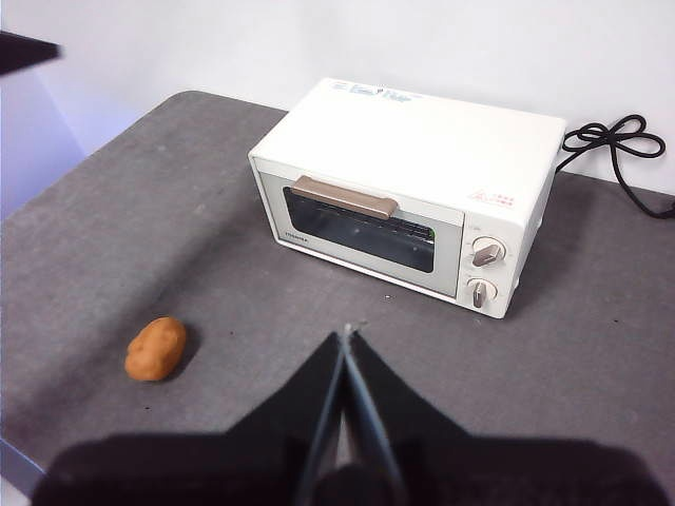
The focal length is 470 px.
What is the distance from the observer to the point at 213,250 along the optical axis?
0.789 m

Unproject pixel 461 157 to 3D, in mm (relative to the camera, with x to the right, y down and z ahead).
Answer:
(141, -114, 579)

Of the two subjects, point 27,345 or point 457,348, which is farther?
point 27,345

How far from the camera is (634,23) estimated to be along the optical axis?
25.55 inches

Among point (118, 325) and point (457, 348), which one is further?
point (118, 325)

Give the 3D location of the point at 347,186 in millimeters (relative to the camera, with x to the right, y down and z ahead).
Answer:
(2, -80, 579)

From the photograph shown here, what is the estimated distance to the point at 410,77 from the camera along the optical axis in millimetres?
866

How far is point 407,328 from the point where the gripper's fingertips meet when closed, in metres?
0.538

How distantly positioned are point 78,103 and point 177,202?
826mm

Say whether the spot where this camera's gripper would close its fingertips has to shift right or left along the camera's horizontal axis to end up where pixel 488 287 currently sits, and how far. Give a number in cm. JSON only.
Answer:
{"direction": "right", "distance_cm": 17.6}

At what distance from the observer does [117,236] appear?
2.726 feet

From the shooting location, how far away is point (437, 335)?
2.121 ft

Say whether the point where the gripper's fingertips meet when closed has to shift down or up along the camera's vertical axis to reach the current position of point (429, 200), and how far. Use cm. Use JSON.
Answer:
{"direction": "up", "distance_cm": 8.3}

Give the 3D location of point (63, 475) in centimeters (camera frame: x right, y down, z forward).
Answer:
(-3.1, 2.5, 5.2)

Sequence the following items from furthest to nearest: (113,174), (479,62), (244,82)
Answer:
(244,82)
(113,174)
(479,62)

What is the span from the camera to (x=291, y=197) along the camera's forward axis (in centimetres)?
65.8

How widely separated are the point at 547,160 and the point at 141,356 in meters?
0.555

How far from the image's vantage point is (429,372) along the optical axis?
611 mm

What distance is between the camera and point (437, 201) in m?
0.533

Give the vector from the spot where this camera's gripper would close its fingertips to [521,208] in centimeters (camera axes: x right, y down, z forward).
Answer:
(18.8, -7.2, 37.7)

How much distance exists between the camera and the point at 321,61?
3.066 feet

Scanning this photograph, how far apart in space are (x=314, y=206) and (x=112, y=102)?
1.001 metres

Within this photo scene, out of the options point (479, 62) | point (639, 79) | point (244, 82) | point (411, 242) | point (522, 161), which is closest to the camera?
point (522, 161)

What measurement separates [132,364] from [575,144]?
73.6cm

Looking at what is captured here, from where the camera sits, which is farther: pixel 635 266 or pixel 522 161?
pixel 635 266

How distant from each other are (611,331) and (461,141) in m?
0.319

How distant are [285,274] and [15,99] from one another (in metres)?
1.175
